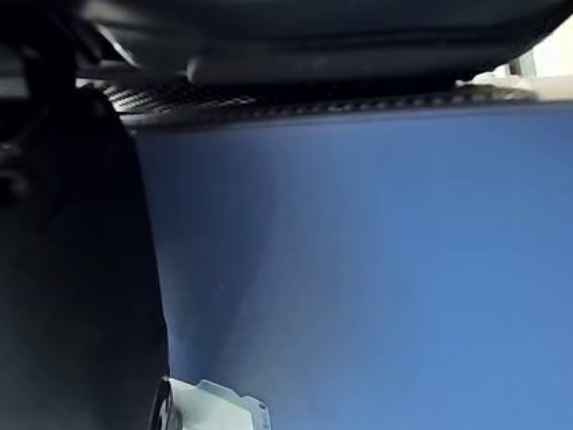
Measured in 3D, the distance from pixel column 489, row 168 to pixel column 215, row 85 is 39 mm.
In this image, the depth of pixel column 527, row 113 is roughly 46 mm.
The range from the camera to pixel column 222, row 147 is 61 mm.
A string stretched from pixel column 150, row 102 to pixel column 222, row 147 would measure 17 mm.
From the lens, pixel column 150, row 102 is about 67 mm away.
As the crow flies, pixel column 131, row 282 to pixel column 527, row 113 is 56 mm.
The camera depth at pixel column 86, row 90 is 53 mm.
